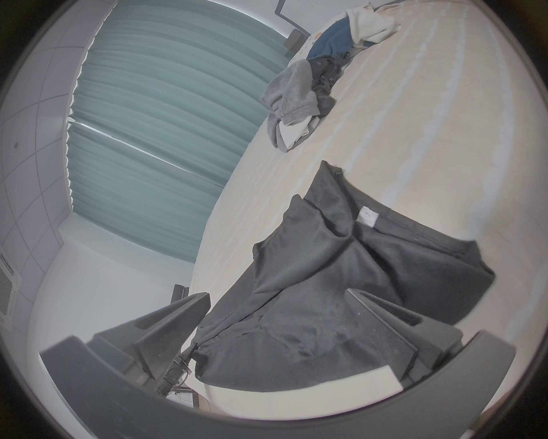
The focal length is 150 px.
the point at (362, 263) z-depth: 10.9 cm
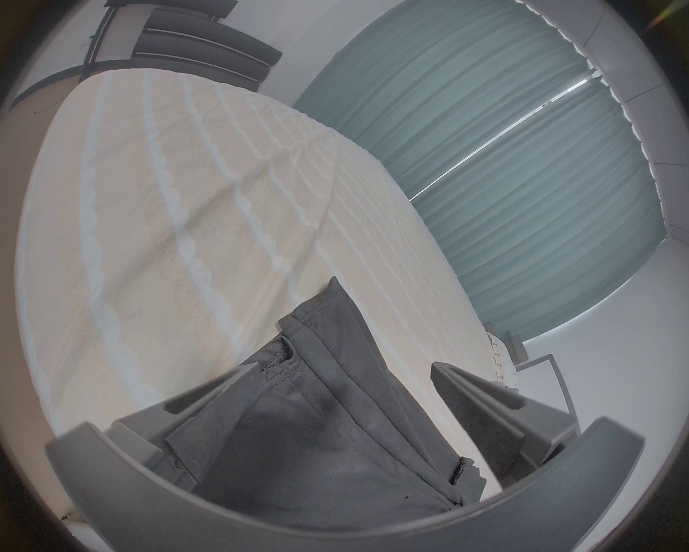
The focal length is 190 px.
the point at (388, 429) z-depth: 16.0 cm
